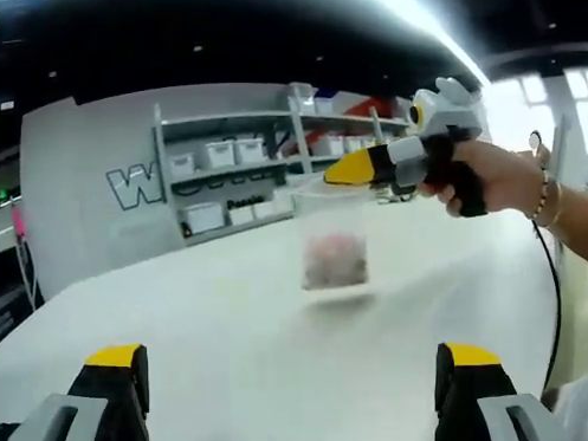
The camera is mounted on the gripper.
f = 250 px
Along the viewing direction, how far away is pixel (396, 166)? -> 20.6cm.
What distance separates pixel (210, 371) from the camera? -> 17.3cm.
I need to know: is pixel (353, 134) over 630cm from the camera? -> No.
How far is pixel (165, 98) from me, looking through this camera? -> 283.6cm.
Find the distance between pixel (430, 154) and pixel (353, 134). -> 450.3cm.
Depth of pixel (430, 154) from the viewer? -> 19.7cm.
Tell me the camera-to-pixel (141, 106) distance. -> 264.8cm.
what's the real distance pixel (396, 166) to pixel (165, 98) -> 361.5cm.
